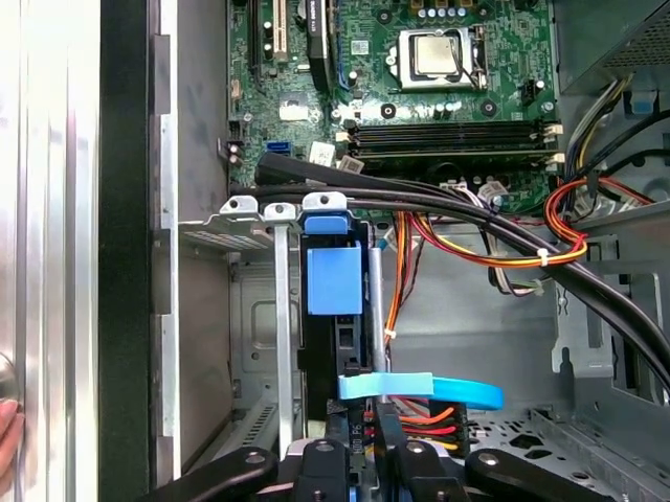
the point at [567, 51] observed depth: 304 millimetres.
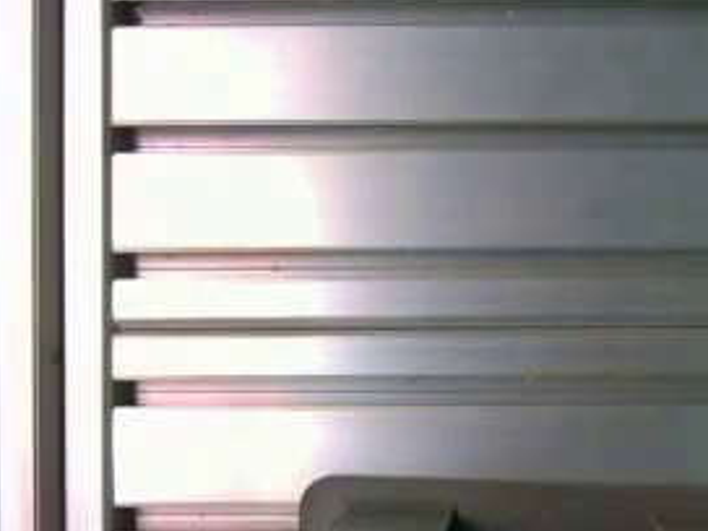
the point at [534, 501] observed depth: 307 millimetres.
